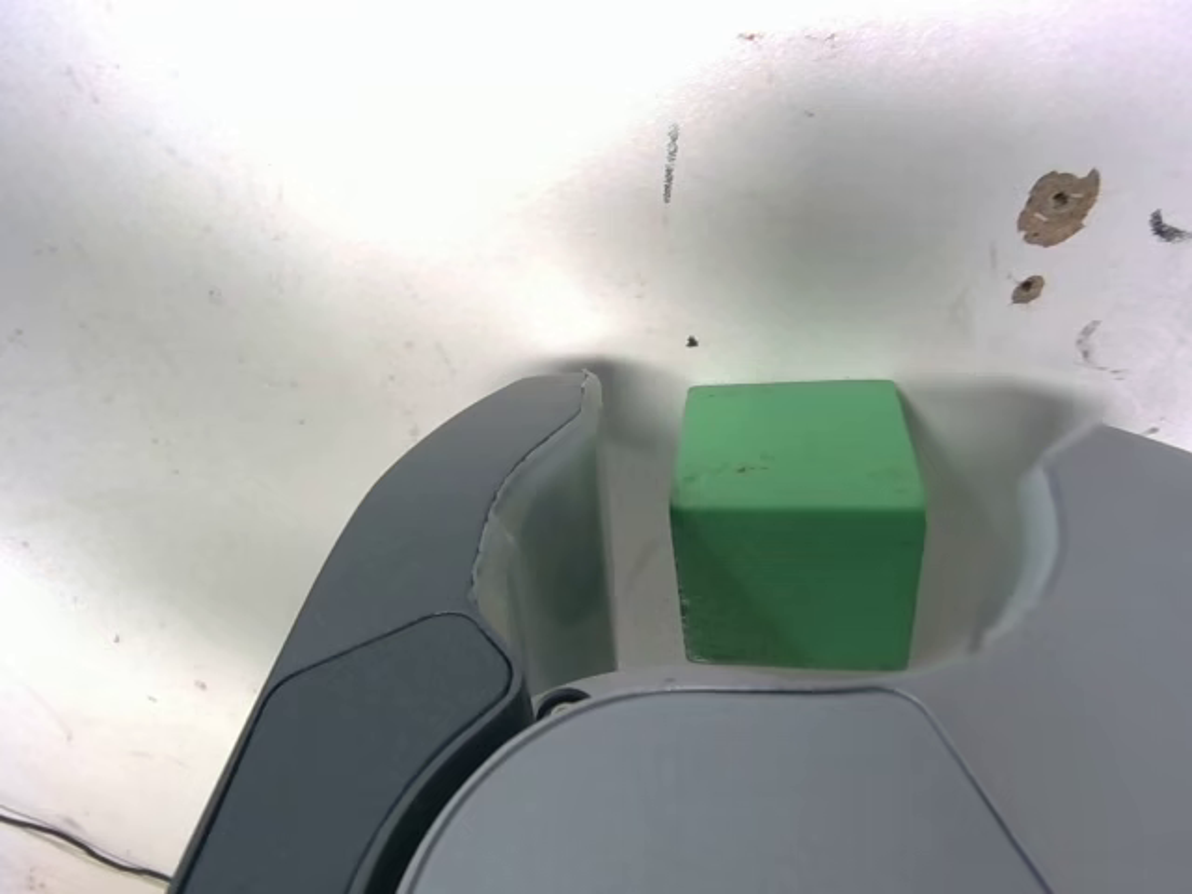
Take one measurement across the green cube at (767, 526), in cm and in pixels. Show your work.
Physical span ≈ 3.8 cm
Edges: (673, 526), (924, 526)
Span in pixels = 924 - 673 = 251 px
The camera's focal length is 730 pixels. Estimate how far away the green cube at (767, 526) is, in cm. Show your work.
Depth = focal length × physical span / span in pixels = 730 × 3.8 / 251 = 11.1 cm
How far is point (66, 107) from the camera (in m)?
0.141
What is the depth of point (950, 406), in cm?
14.2
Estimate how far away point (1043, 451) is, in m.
0.144
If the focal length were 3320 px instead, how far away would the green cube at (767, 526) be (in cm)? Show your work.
Depth = focal length × physical span / span in pixels = 3320 × 3.8 / 251 = 50.3 cm
